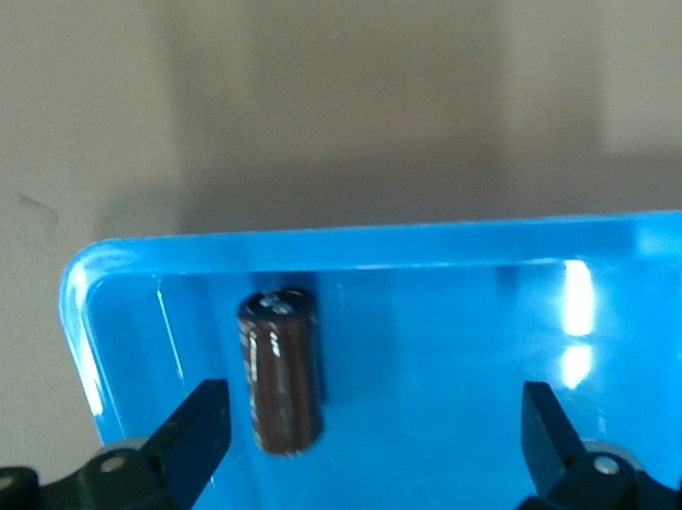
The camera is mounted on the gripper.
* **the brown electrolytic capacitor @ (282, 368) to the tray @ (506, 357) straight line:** 0.085 m
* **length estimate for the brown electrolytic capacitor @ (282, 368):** 0.065 m
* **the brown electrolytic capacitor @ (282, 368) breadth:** 0.026 m
